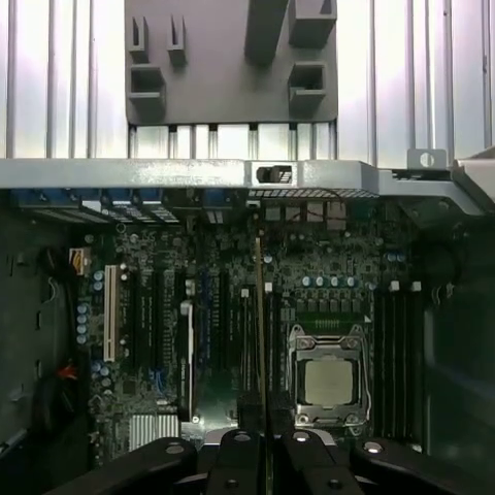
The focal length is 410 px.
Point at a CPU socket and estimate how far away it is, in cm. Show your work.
Pixel: (327, 365)
Edges: (329, 336), (329, 426)
Size in pixels = 426 - 336 = 90 px
True size ≈ 8.3 cm
Distance from the camera = focal length * true size / size in pixels = 410 * 8.3 / 90 = 37.8 cm
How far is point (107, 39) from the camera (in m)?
0.40
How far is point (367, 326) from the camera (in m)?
0.38
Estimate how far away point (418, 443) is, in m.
0.37
